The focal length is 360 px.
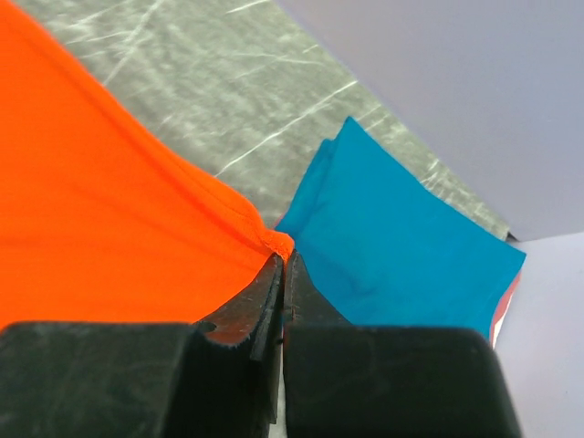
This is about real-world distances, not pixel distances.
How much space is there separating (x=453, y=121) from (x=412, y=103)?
0.057m

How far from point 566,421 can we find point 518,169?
0.289 metres

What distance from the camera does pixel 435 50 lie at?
399 millimetres

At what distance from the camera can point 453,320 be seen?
1.232 feet

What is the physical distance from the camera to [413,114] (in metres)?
0.483

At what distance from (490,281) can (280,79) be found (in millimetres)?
336

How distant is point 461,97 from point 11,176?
17.32 inches

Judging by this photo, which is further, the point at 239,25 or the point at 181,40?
the point at 239,25

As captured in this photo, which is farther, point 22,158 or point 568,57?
point 568,57

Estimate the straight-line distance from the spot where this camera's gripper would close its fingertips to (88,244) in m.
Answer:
0.117

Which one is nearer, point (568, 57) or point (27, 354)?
point (27, 354)

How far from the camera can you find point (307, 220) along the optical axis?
339 millimetres

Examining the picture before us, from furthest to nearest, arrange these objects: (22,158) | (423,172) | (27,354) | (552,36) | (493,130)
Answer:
(423,172)
(493,130)
(552,36)
(22,158)
(27,354)

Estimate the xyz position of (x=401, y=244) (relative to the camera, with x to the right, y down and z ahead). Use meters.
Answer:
(0.105, 0.027, 0.366)

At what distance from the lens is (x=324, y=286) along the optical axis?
1.056 feet

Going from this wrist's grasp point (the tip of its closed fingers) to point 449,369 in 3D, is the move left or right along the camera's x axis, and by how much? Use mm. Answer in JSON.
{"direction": "right", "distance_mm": 18}

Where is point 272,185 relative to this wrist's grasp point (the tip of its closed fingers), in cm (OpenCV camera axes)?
(-2.4, -5.3, 24.8)

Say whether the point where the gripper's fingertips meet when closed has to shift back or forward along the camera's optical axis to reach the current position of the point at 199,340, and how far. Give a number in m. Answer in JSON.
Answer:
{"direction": "back", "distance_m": 0.111}

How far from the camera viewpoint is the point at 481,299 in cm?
39.3

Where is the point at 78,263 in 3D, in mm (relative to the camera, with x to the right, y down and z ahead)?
(-117, 24, 189)

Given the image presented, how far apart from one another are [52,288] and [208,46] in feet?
1.036

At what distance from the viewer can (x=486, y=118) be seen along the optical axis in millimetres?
432

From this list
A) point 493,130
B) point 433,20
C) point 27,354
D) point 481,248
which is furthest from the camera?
point 493,130

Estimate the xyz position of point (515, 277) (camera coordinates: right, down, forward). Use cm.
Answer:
(24.9, 7.0, 41.0)

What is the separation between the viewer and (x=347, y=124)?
0.373 m

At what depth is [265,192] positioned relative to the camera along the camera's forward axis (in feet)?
1.283

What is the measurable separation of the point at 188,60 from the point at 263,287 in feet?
1.169
